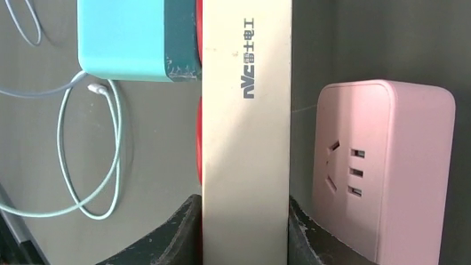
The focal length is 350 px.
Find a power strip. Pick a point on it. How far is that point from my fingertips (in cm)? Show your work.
Where the fingertips would meet: at (243, 203), depth ≈ 14.9 cm
Power strip: at (386, 132), depth ≈ 10.7 cm
Ahead = object depth − fingertip depth = 10.7 − 14.9 = -4.2 cm
Right of the fingertips ≈ 4.5 cm
Down from the fingertips ≈ -2.7 cm
Distance = √(ahead² + right² + down²) = √((-4.2)² + 4.5² + (-2.7)²) = 6.7 cm
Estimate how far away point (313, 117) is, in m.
0.16
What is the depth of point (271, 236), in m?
0.11
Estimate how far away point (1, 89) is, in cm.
48.6
